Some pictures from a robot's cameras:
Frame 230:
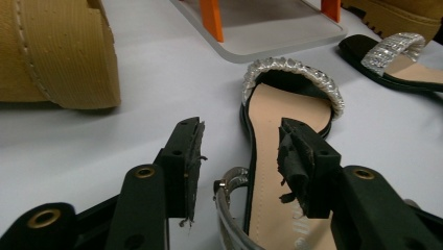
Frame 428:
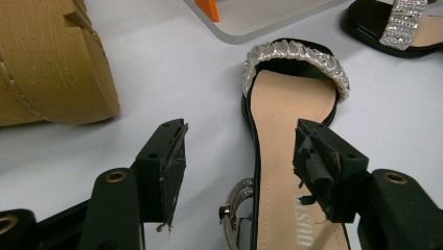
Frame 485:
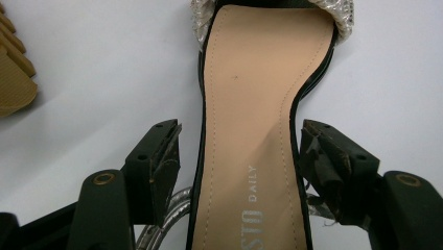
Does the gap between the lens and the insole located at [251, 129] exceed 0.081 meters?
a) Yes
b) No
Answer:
a
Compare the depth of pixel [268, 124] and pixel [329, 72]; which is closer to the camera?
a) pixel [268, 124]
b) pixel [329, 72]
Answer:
a
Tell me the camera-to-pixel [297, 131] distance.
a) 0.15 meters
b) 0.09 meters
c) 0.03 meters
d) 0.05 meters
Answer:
a
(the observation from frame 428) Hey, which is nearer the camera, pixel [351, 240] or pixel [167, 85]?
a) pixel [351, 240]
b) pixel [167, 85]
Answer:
a
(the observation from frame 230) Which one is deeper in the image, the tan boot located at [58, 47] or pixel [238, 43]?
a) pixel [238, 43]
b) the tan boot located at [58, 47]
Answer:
a
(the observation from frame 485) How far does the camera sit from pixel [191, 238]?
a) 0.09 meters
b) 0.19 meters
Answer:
a
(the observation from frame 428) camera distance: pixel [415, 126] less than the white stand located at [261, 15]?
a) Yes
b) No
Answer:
a
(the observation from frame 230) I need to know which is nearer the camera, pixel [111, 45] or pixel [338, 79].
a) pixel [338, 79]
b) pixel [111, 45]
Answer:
b
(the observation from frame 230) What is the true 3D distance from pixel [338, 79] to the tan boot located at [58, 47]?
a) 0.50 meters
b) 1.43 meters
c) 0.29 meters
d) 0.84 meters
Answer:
c
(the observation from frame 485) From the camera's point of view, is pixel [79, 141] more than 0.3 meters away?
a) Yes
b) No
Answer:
b
